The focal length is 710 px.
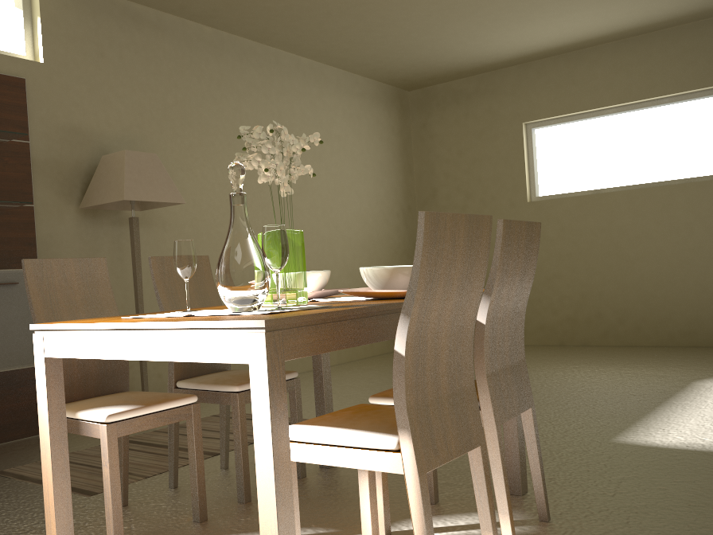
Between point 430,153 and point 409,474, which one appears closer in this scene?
point 409,474

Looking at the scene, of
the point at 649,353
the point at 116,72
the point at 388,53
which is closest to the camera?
the point at 116,72

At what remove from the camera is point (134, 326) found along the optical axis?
1.87 meters

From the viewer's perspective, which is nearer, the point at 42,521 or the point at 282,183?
the point at 282,183

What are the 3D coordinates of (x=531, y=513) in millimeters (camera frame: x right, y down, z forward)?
(617, 866, 2477)

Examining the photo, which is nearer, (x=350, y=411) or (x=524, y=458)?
(x=350, y=411)

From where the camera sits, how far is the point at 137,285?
470 cm

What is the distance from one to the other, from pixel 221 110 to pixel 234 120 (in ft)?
0.51

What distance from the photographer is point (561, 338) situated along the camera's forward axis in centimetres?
738

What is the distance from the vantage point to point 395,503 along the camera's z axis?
2.68 m

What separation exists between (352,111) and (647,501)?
5563 mm

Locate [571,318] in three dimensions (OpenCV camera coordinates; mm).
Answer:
(2218, 530, 7308)

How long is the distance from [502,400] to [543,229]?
552cm

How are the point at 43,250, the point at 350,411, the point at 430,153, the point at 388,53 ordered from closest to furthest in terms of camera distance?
the point at 350,411 → the point at 43,250 → the point at 388,53 → the point at 430,153

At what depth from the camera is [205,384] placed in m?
2.89

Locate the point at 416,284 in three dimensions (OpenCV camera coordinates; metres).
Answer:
(0.14, 0.04, 1.66)

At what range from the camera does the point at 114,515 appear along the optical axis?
2.29 metres

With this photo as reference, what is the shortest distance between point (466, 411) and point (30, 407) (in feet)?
11.2

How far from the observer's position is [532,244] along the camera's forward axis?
2351mm

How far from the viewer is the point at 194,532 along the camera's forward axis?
8.17 ft

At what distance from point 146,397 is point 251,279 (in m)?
0.88

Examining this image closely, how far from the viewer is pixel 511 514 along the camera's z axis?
84.2 inches

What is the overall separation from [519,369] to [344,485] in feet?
3.28
